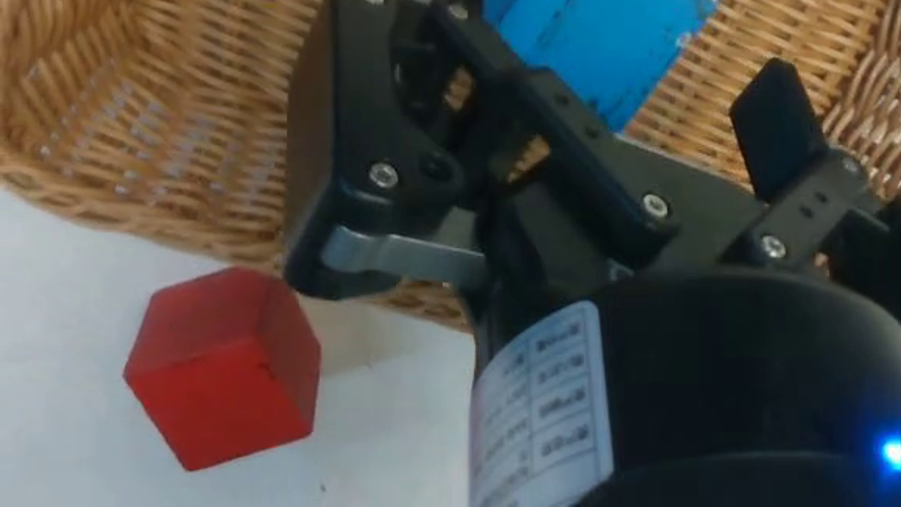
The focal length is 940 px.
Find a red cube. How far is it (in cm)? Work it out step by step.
Position in the image: (223, 362)
Edge pixels: (135, 393), (315, 337)
Span in the image = √((315 − 135)² + (393 − 337)²) = 189 px
True span ≈ 7.0 cm
Depth = focal length × true span / span in the image = 940 × 7.0 / 189 = 34.8 cm
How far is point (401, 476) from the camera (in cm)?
42.1
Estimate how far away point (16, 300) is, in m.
0.361
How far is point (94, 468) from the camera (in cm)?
40.1
